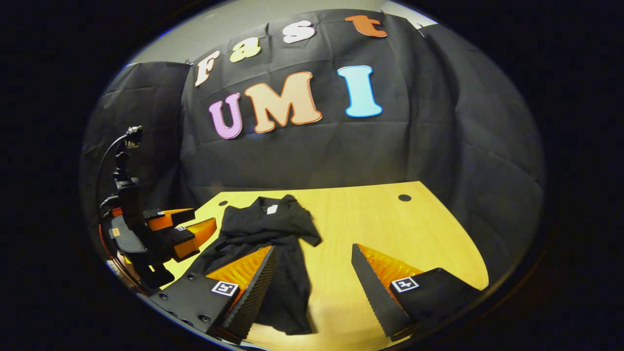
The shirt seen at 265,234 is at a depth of 398 mm.
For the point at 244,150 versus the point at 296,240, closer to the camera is the point at 296,240.
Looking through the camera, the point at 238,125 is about 806 mm away.
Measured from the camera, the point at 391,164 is 690 mm away.
